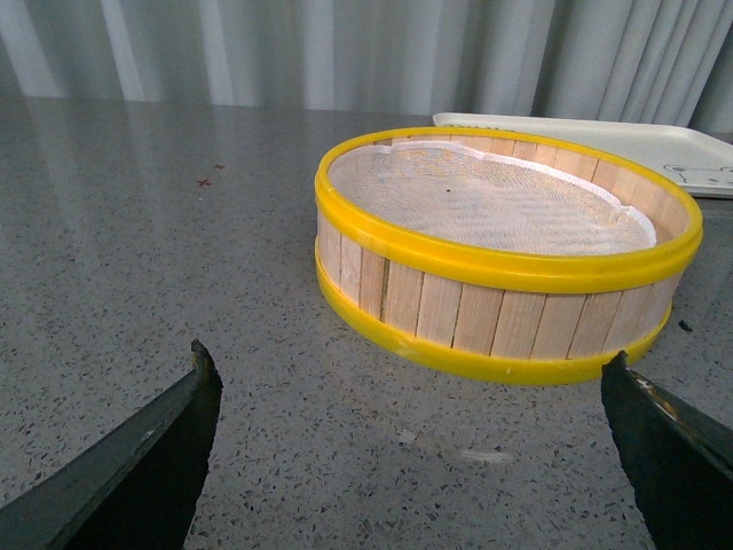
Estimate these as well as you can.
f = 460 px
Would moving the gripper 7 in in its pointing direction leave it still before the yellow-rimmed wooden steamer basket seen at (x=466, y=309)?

no

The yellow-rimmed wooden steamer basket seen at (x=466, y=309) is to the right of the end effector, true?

yes

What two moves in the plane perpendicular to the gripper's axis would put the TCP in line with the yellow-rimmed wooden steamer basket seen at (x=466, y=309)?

1.3 in to the right and 1.5 in down

